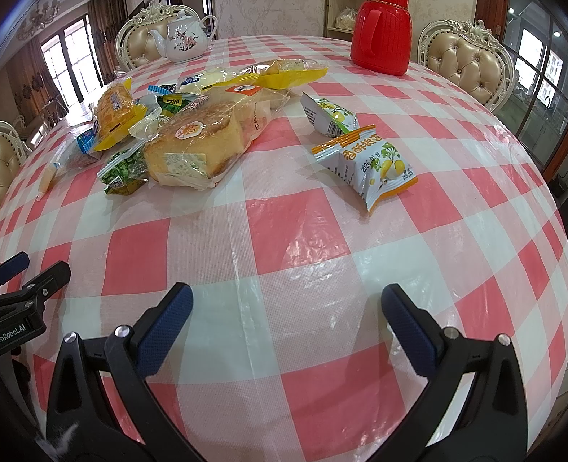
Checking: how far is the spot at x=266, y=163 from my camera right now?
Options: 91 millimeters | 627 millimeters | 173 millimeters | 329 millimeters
173 millimeters
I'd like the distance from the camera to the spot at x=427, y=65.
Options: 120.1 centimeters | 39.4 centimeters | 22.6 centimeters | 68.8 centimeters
68.8 centimeters
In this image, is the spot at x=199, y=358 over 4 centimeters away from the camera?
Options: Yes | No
Yes
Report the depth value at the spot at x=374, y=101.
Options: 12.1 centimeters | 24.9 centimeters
24.9 centimeters
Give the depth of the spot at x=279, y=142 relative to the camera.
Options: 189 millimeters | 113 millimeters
189 millimeters
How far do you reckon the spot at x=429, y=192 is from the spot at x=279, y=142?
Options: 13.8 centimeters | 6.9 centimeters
13.8 centimeters
